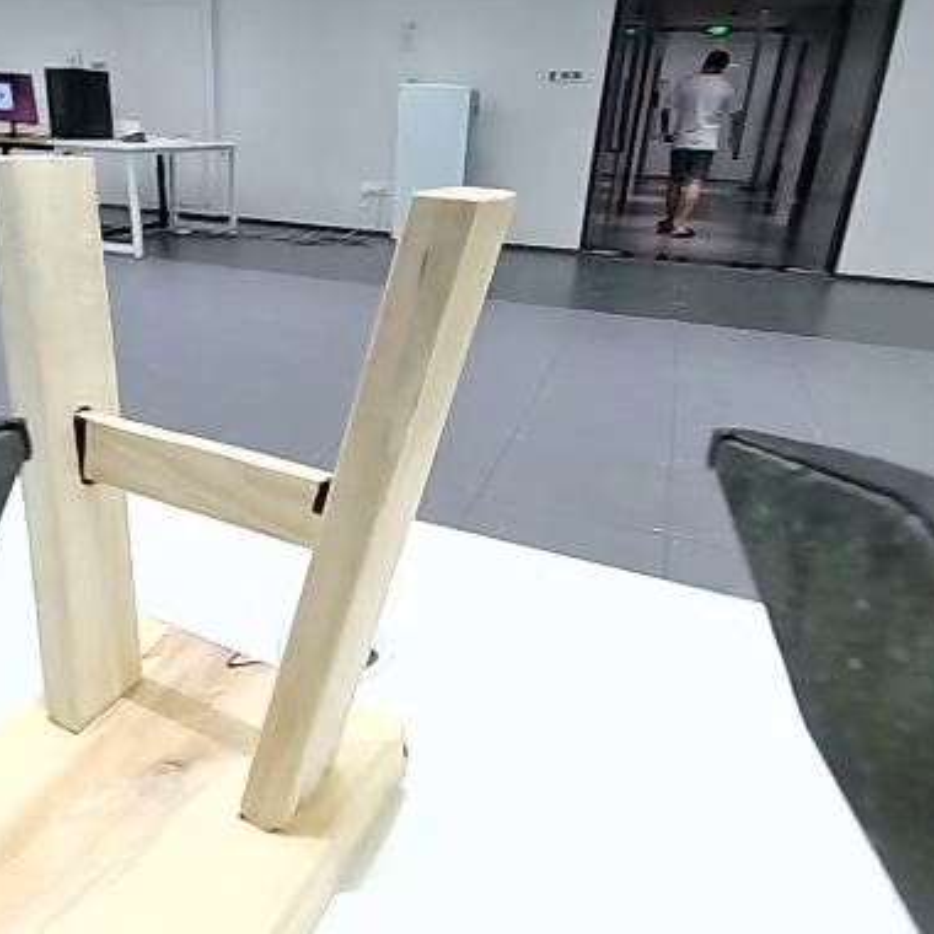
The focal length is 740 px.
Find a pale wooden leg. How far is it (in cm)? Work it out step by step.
Position in the image: (52, 296)
Opposite edges: (37, 158), (100, 715)
Apparent span = √((100 − 37)² + (715 − 158)²) = 561 px
Real span ≈ 21.5 cm
Distance from the camera = focal length × real span ÷ apparent span = 740 × 21.5 ÷ 561 = 28.4 cm
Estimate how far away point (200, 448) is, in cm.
25.5
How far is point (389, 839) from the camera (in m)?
0.274
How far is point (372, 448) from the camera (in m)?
0.207
